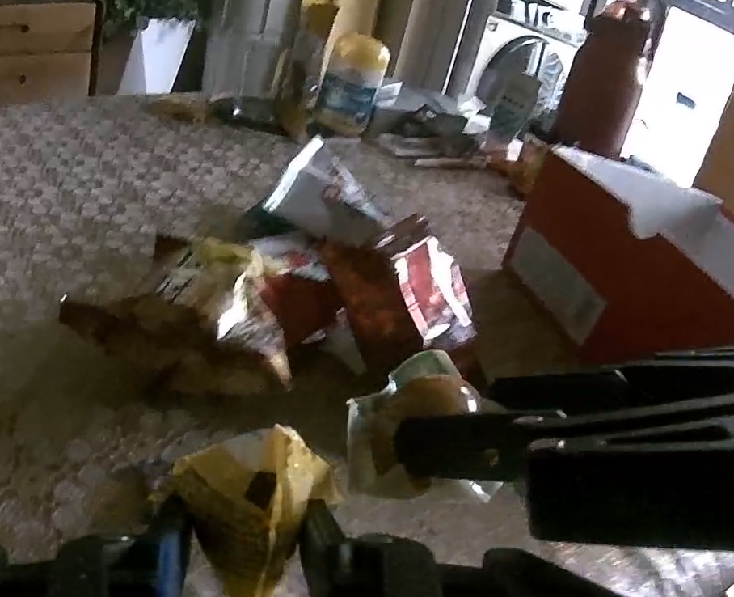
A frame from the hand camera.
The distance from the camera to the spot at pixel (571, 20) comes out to 2.10 m.
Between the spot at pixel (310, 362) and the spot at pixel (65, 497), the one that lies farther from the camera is the spot at pixel (310, 362).
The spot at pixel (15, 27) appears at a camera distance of 1.27 m.
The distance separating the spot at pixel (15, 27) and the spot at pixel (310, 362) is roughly 1.49 m.
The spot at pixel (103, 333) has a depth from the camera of 0.23 m.
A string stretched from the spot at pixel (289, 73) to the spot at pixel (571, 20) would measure 1.96 m.
